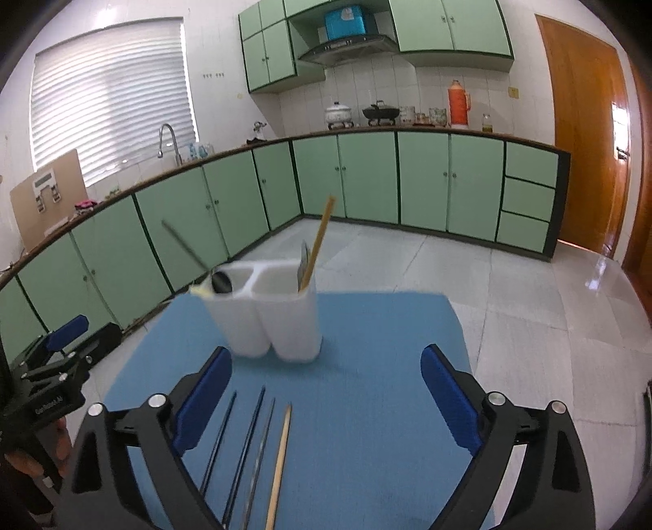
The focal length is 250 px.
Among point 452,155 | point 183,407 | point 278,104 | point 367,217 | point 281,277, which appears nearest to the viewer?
point 183,407

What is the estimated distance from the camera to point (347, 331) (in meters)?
0.379

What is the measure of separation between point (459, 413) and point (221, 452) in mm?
283

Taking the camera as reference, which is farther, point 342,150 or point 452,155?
point 342,150

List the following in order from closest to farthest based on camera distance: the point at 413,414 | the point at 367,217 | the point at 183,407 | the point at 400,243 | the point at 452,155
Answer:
the point at 183,407 → the point at 413,414 → the point at 452,155 → the point at 400,243 → the point at 367,217

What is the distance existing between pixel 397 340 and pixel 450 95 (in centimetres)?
163.9

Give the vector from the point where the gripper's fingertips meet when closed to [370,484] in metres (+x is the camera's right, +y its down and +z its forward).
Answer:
(0.044, 0.172, 0.057)

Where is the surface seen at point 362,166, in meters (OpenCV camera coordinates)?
(0.268, -0.826, 1.718)

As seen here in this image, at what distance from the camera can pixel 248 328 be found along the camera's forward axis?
1.038 feet

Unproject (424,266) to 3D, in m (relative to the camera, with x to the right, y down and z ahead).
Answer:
(0.580, -0.067, 1.404)

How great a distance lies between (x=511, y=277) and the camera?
1185mm

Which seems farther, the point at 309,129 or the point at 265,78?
the point at 309,129

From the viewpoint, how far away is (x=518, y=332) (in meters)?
0.864

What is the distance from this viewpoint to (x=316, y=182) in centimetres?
202.4

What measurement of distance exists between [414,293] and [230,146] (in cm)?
227.2

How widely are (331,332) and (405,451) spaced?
214mm

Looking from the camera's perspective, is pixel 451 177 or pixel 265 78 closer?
pixel 451 177

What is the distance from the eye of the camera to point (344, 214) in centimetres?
205.7

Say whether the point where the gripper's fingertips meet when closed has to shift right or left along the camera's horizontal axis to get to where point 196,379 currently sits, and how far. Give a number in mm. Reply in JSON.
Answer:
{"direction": "left", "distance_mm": 50}

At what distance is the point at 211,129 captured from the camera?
178.0 centimetres

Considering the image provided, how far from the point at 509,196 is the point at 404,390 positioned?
155.1cm

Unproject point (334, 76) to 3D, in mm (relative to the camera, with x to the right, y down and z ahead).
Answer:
(80, -1946, 1834)

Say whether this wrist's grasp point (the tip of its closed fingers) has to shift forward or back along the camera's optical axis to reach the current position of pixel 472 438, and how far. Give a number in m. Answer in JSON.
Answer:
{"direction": "back", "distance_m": 0.074}

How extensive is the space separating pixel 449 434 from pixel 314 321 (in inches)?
8.52

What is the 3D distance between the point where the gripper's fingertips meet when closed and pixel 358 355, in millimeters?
225

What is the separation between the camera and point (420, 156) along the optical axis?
143.0cm

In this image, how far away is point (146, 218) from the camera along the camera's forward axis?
1134 millimetres
